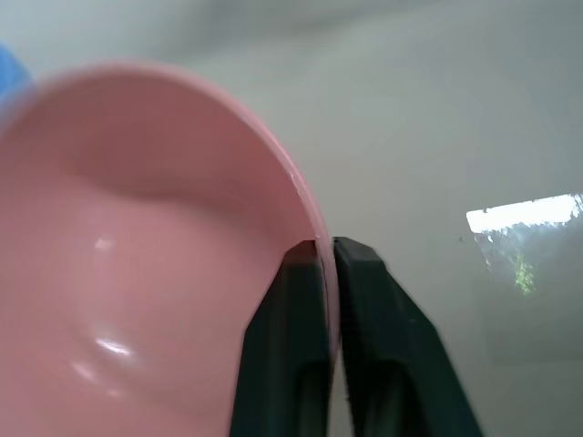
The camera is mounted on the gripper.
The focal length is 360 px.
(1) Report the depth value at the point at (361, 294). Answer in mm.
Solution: 70
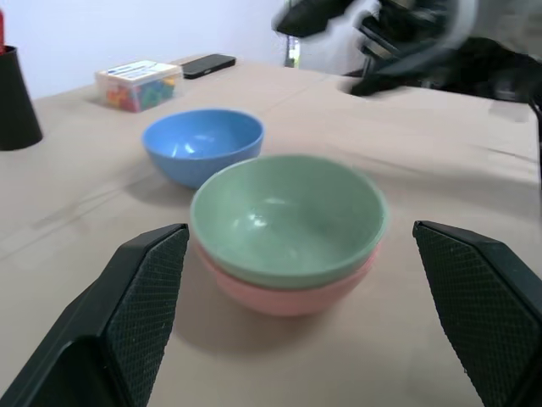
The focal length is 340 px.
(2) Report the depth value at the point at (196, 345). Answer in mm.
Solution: 220
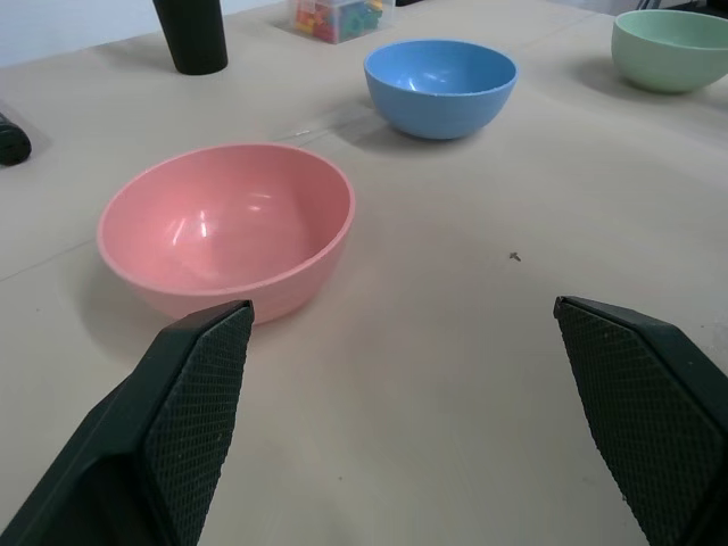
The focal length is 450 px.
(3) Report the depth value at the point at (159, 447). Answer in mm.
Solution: 59
